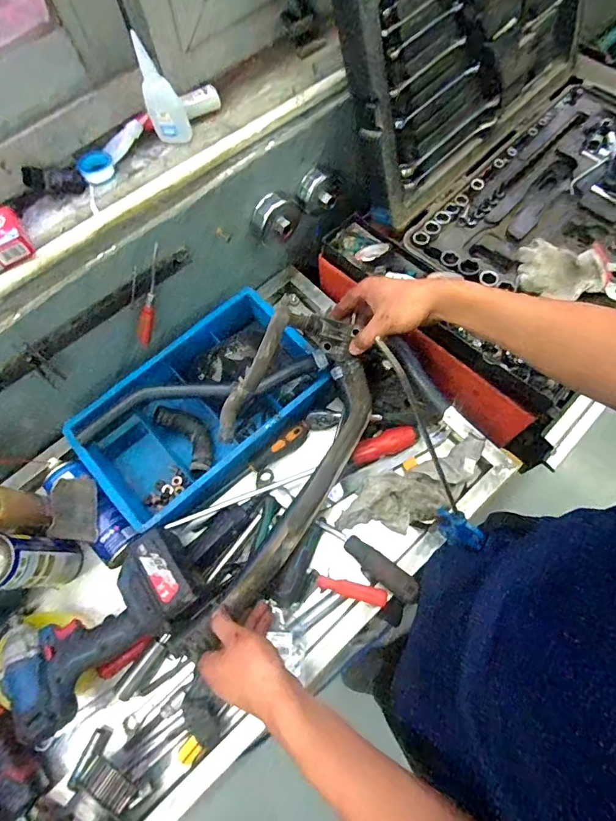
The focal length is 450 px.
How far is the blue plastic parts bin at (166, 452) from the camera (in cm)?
67.7
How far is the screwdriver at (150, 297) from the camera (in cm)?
60.1
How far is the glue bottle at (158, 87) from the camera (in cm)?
49.7
